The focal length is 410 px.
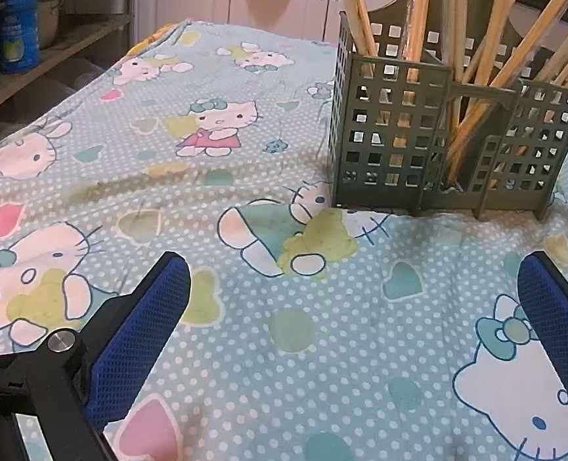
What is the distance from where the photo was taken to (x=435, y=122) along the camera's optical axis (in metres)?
0.23

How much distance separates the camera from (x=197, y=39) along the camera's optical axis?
555mm

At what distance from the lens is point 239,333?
187 mm

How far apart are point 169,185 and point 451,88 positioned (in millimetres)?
193

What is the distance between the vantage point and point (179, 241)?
9.13 inches

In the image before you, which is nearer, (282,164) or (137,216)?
(137,216)

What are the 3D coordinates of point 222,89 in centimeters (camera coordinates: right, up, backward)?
(-6.9, 15.0, -41.9)

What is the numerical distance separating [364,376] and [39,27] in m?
1.19

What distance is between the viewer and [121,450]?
13.5cm

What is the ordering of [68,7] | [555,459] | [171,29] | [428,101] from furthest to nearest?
[68,7], [171,29], [428,101], [555,459]

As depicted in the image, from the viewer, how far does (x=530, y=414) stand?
0.15 meters

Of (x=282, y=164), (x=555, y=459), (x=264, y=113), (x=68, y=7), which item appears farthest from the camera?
(x=68, y=7)

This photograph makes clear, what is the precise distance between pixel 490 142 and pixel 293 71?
31.3cm

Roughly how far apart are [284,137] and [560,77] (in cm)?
22.6

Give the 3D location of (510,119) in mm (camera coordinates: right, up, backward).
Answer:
(144, 67, -222)

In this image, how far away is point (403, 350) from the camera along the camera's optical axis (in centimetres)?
18.3

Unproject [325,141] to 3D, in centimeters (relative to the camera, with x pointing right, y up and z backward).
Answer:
(3.5, 7.7, -34.3)

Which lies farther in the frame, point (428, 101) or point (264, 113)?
point (264, 113)

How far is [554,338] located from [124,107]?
390mm

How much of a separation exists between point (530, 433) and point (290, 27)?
1650 millimetres

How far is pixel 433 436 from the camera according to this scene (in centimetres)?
14.8

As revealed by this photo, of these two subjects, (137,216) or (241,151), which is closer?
(137,216)

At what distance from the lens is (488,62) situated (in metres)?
0.21
